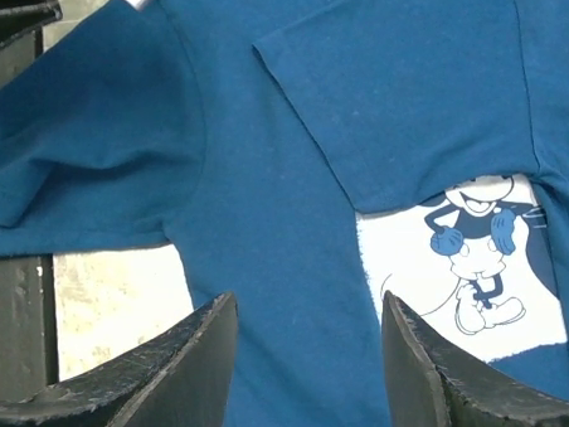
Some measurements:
Hey, which is nearer the camera, the surface at (x=360, y=4) or the surface at (x=504, y=205)?
the surface at (x=504, y=205)

Find the real distance, not the image one, between the surface at (x=18, y=221) and the surface at (x=331, y=190). Round it. Don't use digits.
eight inches

From the camera, how far is the surface at (x=331, y=190)? Round it. Don't use digits.
fourteen inches

What depth does the camera see the surface at (x=466, y=11) at? Round it. Don't use digits.
fifteen inches

